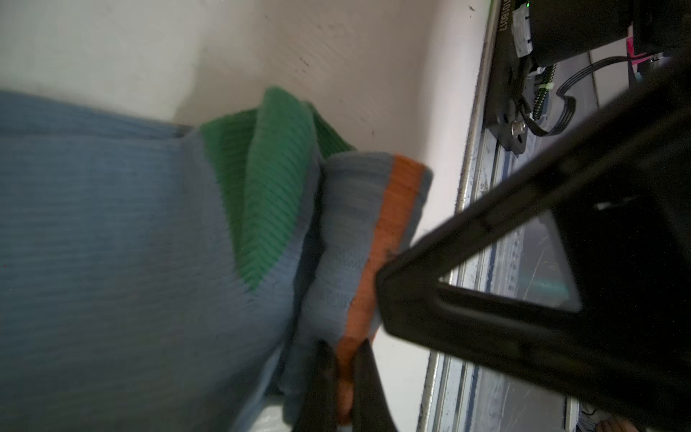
From the lens, the point at (559, 14) is about 18.3 cm away.
In the real scene, the point at (559, 14) and the grey-blue sock at (112, 224) are separated by 29.1 cm, point to point.
Comparing how far the point at (344, 356) and the point at (377, 129) are from the camera, the nearer is the point at (344, 356).
A string stretched from the point at (357, 274) to the point at (430, 79) would measure 13.4 cm.
Looking through the camera, the grey-blue sock at (112, 224) is about 5.8 cm away.
Weighing the point at (357, 274) against the point at (430, 79) for camera distance, the nearer is the point at (357, 274).
Looking through the camera, the point at (364, 238) is about 7.7 cm away.
